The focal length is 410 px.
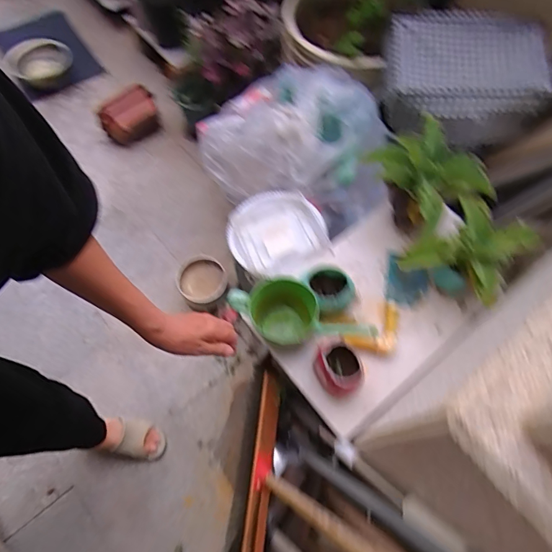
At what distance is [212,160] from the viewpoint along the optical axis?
3.910ft

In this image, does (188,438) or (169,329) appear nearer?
(169,329)

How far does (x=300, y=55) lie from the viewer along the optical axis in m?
1.476

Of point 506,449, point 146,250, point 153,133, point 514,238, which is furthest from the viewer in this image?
point 153,133

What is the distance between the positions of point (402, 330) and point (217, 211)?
2.697ft

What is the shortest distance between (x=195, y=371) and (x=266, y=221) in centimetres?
51.0

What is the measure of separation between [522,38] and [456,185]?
26.72 inches

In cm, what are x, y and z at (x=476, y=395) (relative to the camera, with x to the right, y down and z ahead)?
(19.2, 11.4, 39.3)

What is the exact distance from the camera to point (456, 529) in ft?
1.847

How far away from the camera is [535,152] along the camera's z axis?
1147mm

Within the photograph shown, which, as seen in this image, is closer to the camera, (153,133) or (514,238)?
(514,238)

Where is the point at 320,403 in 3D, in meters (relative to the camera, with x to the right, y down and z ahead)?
(0.094, 0.271, 0.874)

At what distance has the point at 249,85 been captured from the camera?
4.361ft

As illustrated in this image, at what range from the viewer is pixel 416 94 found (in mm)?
1216

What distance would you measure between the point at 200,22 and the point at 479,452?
1481 millimetres

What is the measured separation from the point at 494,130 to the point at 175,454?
4.325ft

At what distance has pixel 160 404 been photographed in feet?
3.981

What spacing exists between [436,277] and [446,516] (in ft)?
1.648

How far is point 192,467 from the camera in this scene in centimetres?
113.2

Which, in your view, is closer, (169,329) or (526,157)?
(169,329)

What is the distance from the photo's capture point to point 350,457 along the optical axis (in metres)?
0.825

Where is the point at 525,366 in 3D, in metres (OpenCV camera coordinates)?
(0.243, 0.088, 0.399)

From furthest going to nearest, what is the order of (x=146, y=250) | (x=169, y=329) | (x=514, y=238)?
(x=146, y=250) > (x=514, y=238) > (x=169, y=329)
